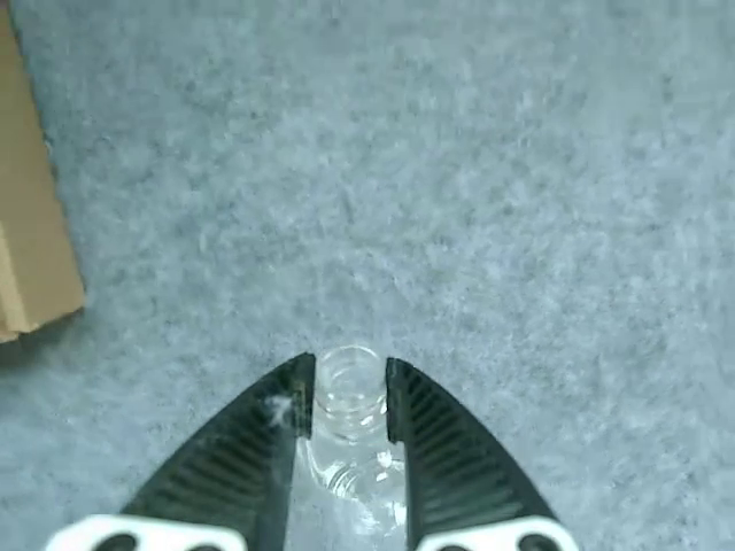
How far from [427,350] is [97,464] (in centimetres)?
14.2

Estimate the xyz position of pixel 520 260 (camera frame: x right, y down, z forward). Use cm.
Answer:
(5.5, -0.6, 20.4)

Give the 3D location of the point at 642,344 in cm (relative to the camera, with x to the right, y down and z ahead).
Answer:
(10.7, 2.8, 21.2)

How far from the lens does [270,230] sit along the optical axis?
198 millimetres

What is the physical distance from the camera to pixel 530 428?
0.713ft

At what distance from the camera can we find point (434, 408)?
0.110 meters

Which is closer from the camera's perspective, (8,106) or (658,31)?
(8,106)

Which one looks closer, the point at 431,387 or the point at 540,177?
the point at 431,387

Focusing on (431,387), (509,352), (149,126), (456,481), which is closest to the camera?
(456,481)

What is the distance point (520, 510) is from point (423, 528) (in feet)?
0.051

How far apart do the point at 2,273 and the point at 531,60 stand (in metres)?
0.190

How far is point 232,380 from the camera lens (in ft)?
0.681

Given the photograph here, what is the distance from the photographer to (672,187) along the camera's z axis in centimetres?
20.2

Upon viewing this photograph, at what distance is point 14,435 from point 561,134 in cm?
24.6

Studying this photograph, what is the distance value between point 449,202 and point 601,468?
131 millimetres

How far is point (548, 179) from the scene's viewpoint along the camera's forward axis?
0.200 meters

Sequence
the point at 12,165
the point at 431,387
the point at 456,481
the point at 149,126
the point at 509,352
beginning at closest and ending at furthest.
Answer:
the point at 456,481 < the point at 431,387 < the point at 12,165 < the point at 149,126 < the point at 509,352

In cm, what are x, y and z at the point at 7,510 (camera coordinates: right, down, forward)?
(-15.5, 9.7, 21.3)

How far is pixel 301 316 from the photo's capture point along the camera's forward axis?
20.4 centimetres

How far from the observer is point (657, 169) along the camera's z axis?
0.659 ft

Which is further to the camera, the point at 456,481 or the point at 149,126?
the point at 149,126

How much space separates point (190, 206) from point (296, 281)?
0.160ft

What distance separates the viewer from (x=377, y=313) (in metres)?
0.205
